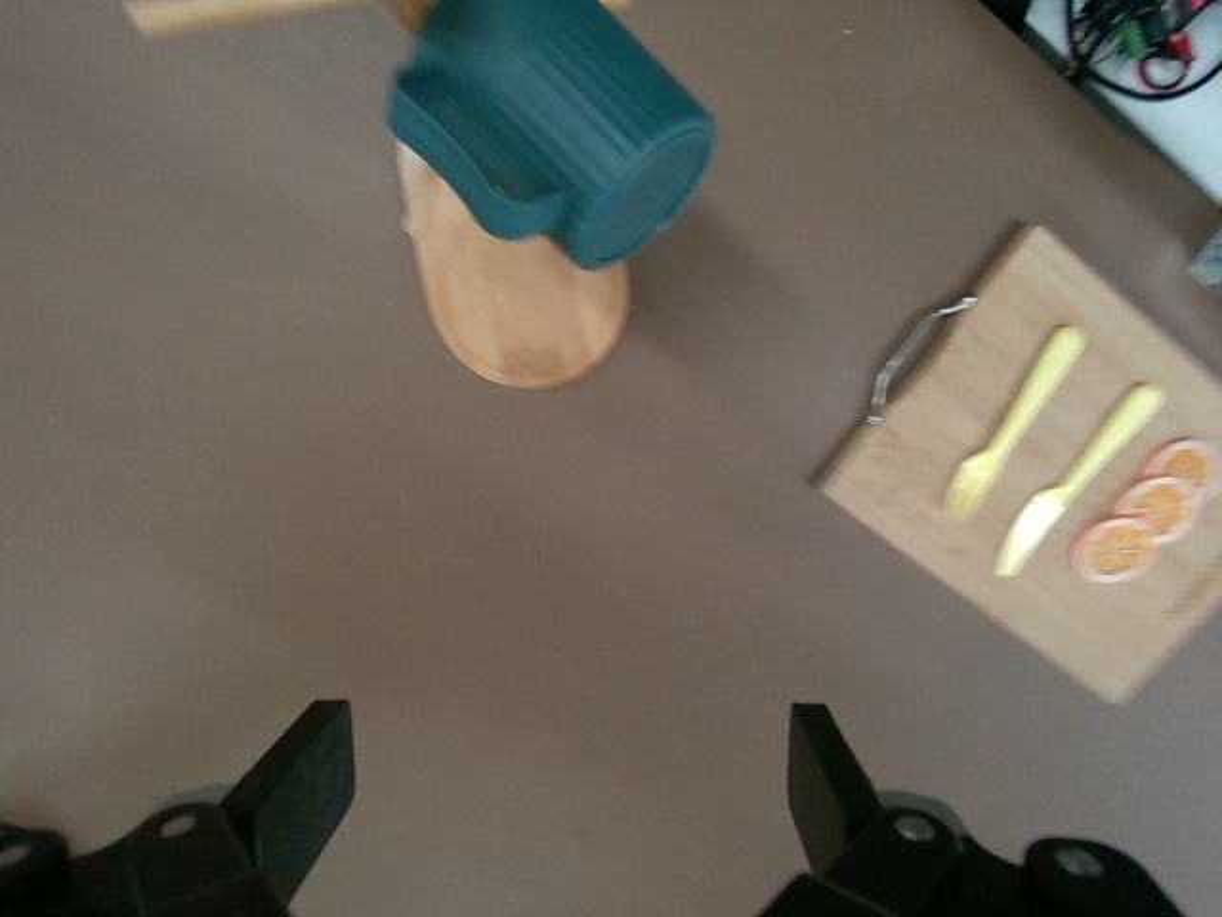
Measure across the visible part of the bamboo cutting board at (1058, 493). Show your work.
True size: about 23.8 cm
Endpoints: (972, 599), (1177, 347)
Size in pixels = sqrt((1177 - 972)^2 + (599 - 347)^2) = 325 px
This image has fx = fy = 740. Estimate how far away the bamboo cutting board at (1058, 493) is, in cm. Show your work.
Distance = focal length * true size / size in pixels = 740 * 23.8 / 325 = 54.2 cm
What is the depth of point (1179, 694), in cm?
63.6
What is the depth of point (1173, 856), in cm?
68.2
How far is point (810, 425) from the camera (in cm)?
55.8
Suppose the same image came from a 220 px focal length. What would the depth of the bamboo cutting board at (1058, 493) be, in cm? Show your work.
Distance = focal length * true size / size in pixels = 220 * 23.8 / 325 = 16.1 cm
